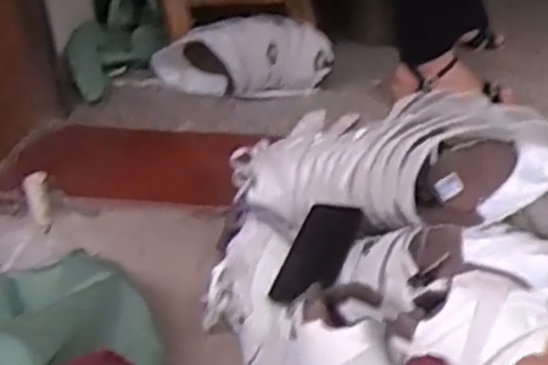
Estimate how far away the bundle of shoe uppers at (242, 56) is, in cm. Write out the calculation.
Edge pixels: (150, 67), (332, 50)
True size parallel to the image plane ≈ 35.3 cm
Size in pixels = √((332 - 150)² + (67 - 50)²) = 183 px
Focal length ≈ 750 px
Distance from the camera = focal length × true size / size in pixels = 750 × 35.3 / 183 = 144.7 cm
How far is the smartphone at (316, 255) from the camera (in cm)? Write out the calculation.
Edge pixels: (338, 206), (287, 305)
True size parallel to the image plane ≈ 14.1 cm
Size in pixels = √((338 - 287)² + (305 - 206)²) = 111 px
Distance from the camera = focal length × true size / size in pixels = 750 × 14.1 / 111 = 95.3 cm
